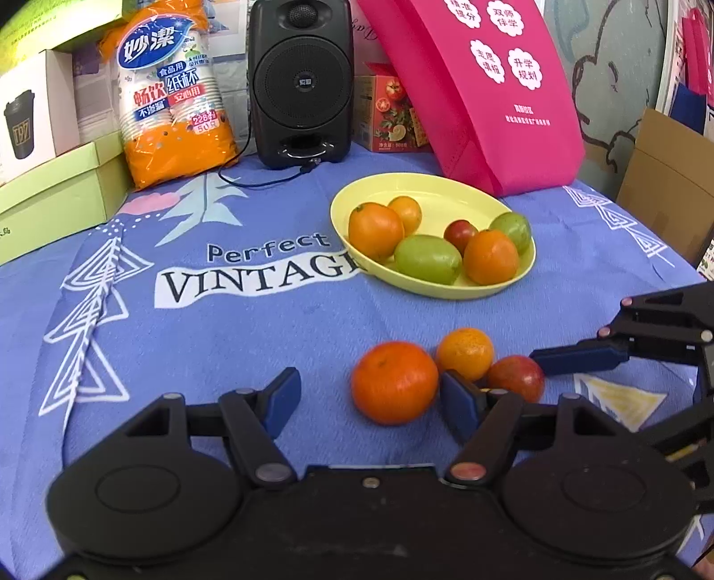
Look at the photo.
distance from camera to the large orange at (394,381) in centimeters? About 14.1 centimeters.
How far back from the lens is the yellow plate at (428,187) in centimeters? About 34.8 centimeters.
Estimate depth: the black speaker at (300,80). Give it in centimeters. 32.1 centimeters or so.
Does the red fruit at (516,376) fall at a range of less than 8 centimeters from the camera? True or false? False.
Can you tell how far the pink bag at (487,98) is from the camera in centimeters? 33.6 centimeters or so.
